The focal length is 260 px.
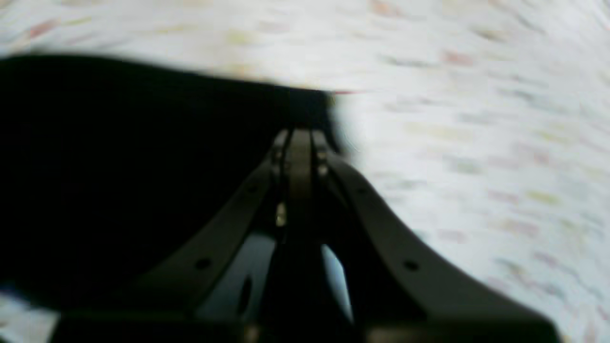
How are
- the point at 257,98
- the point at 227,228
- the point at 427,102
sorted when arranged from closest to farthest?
the point at 227,228 → the point at 257,98 → the point at 427,102

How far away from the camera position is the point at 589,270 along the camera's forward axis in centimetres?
20.3

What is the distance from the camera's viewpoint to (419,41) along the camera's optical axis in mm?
198

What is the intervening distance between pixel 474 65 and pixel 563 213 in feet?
0.446

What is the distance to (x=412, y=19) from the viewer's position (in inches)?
7.78

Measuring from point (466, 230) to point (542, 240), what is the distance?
2.50 inches

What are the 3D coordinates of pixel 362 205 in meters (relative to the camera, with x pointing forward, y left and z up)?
(0.078, -0.017, -0.010)

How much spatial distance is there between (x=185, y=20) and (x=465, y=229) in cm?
25.6

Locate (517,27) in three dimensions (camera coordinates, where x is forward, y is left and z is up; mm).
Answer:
(205, -169, 115)

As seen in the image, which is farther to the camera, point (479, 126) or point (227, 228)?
point (479, 126)

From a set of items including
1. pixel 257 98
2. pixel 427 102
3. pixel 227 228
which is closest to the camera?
pixel 227 228

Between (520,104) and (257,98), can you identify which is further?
(520,104)

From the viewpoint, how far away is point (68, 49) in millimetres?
174

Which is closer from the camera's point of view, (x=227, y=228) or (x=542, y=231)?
(x=227, y=228)

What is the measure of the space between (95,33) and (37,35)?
0.038 metres

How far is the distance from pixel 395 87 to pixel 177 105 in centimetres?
15.2

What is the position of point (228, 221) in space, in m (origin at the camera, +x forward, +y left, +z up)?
(0.071, 0.021, -0.013)

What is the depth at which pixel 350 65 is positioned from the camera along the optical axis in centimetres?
19.3

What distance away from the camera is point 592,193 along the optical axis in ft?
0.674

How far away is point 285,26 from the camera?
0.619 feet

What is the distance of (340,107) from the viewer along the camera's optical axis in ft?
0.627

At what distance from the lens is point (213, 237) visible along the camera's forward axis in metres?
0.066
